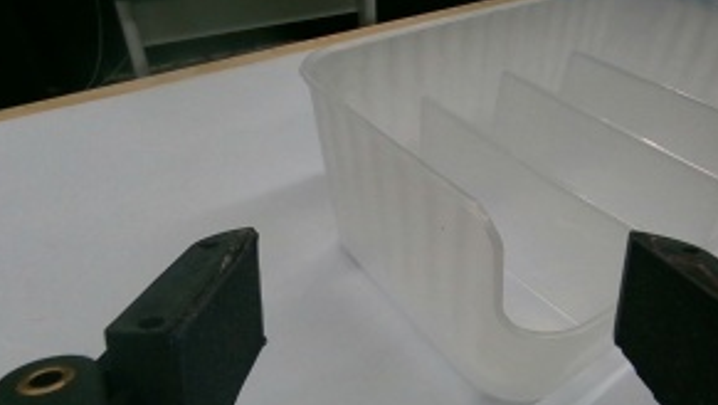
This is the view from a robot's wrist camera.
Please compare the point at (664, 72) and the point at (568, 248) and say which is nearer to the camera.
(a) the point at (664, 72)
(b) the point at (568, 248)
(b)
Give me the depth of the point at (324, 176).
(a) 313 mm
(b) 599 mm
(a)
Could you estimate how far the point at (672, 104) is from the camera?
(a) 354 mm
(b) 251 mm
(b)
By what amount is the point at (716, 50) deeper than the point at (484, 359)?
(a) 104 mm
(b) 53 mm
(a)
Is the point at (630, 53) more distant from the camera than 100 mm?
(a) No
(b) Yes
(b)
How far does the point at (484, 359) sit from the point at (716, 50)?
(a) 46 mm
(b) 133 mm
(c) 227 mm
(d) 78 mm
(c)
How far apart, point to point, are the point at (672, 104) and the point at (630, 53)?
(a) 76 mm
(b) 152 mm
(a)
